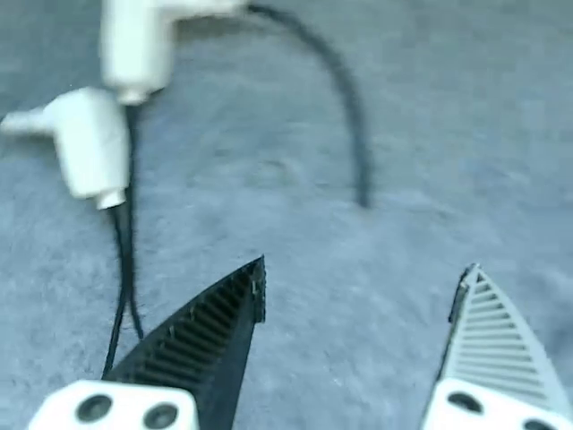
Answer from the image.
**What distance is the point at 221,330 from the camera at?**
~10.1cm

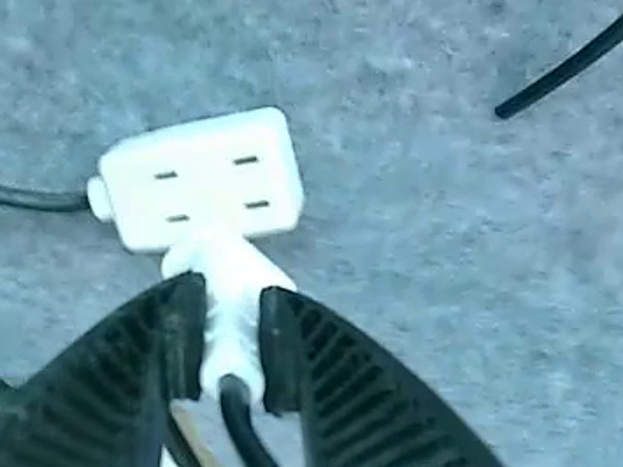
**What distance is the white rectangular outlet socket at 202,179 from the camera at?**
~19.9cm

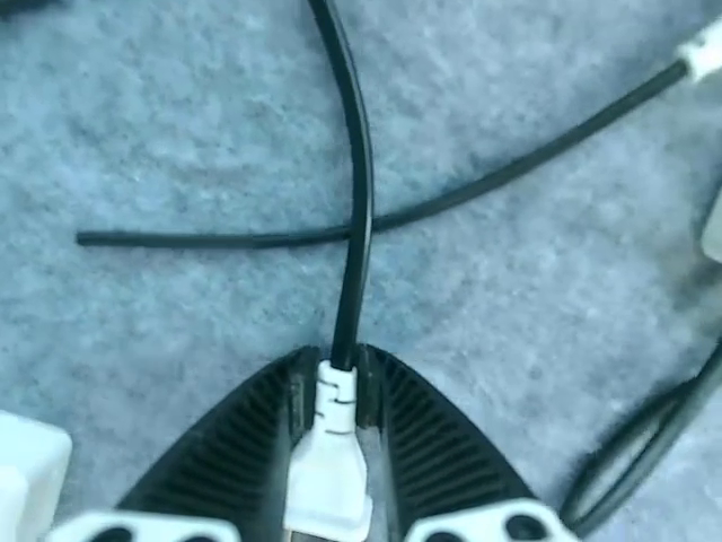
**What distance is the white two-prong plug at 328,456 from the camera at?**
~11.0cm

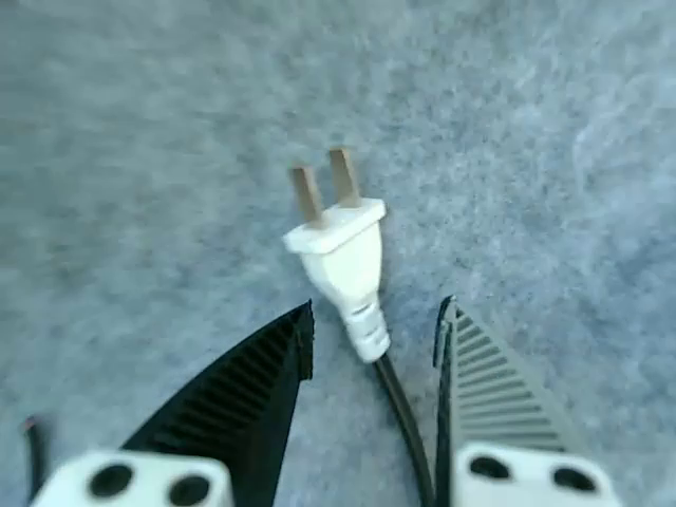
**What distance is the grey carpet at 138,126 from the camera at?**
~11.5cm

